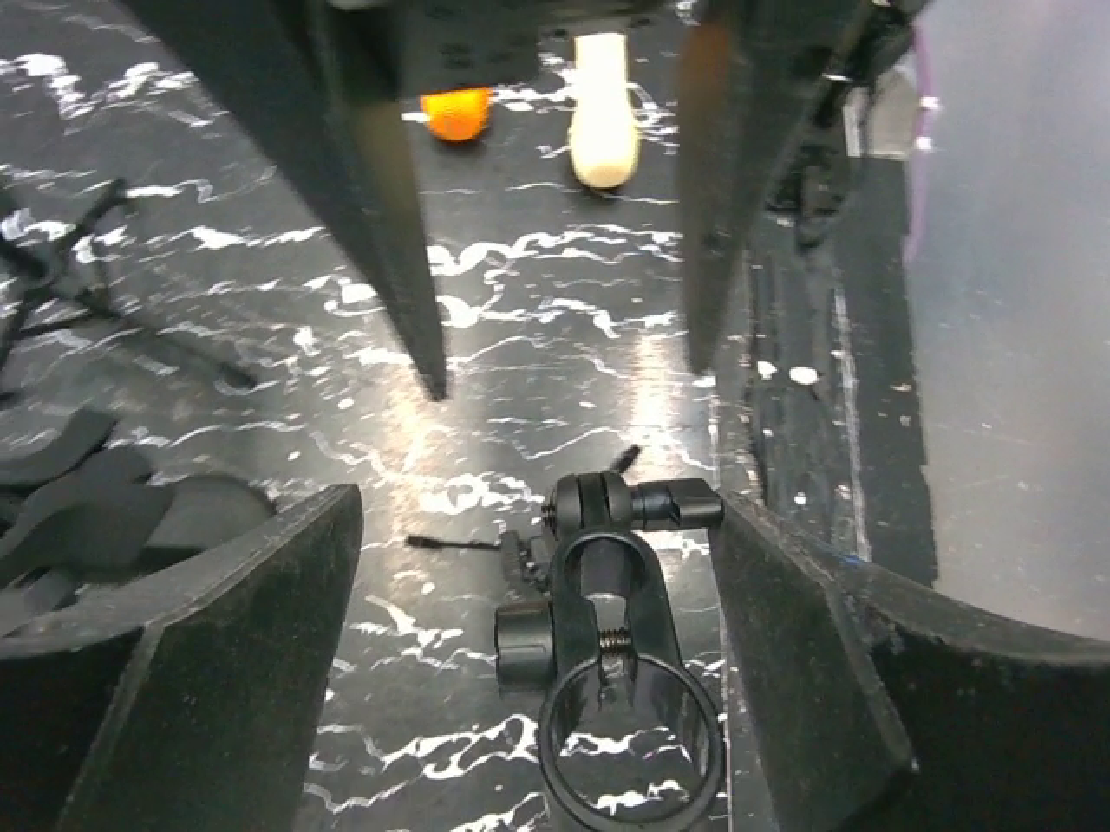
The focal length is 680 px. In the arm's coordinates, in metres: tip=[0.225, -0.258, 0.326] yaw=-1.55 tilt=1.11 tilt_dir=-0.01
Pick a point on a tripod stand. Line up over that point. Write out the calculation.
Tripod stand: at (40, 276)
Going straight down, the gripper lands at: (505, 555)
Gap right in the image ≈ -0.267 m
Gap up in the image ≈ 0.148 m
Image right, in the arm's axes = (cos(yaw), sin(yaw)) = (cos(-1.55), sin(-1.55)) = (0.021, -1.000)
Image up, in the arm's axes = (-sin(yaw), cos(yaw)) = (1.000, 0.021)
Move = gap right × image right + gap up × image up = -0.267 × (0.021, -1.000) + 0.148 × (1.000, 0.021) = (0.142, 0.270) m
New position = tip + move = (0.225, -0.258) + (0.142, 0.270) = (0.367, 0.012) m
Distance to move = √(0.142² + 0.270²) = 0.305 m
Lined up already (within 0.02 m)? 0.305 ≥ 0.02, so no
